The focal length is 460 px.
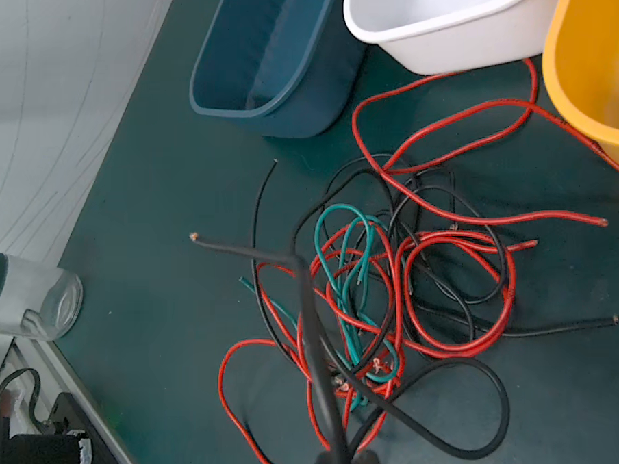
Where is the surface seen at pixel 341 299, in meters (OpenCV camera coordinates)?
(0.022, 0.040, 0.299)

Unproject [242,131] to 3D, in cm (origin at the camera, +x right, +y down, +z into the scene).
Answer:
(-6.7, -9.8, 47.9)

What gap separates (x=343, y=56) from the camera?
357mm

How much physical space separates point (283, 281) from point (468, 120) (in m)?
0.182

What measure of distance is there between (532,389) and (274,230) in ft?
0.773

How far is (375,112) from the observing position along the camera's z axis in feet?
1.174

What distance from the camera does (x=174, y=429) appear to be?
412 millimetres

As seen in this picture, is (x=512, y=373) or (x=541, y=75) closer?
(x=512, y=373)

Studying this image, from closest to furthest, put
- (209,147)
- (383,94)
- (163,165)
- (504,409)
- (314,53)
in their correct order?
(504,409) < (314,53) < (383,94) < (209,147) < (163,165)

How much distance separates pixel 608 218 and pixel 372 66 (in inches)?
8.65

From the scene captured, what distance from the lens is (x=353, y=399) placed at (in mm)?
287

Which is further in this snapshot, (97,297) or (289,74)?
(97,297)

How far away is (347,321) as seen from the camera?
0.934 ft

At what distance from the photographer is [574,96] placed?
199 mm

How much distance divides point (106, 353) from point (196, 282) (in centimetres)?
15.9

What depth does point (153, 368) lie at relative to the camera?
1.515 ft

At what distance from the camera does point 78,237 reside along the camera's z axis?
68.1 cm
